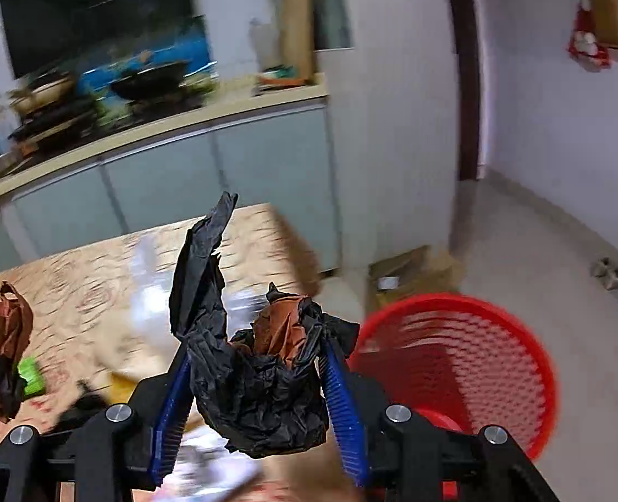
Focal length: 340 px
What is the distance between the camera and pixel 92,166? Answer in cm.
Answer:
~87.6 centimeters
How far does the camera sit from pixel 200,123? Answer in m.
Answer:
~0.949 meters
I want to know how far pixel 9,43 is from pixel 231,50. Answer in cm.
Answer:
~103.3 centimeters
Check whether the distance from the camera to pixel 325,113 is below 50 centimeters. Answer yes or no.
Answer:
No
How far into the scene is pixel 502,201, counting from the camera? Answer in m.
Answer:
~1.897 meters
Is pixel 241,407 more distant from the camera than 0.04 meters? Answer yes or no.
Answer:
Yes
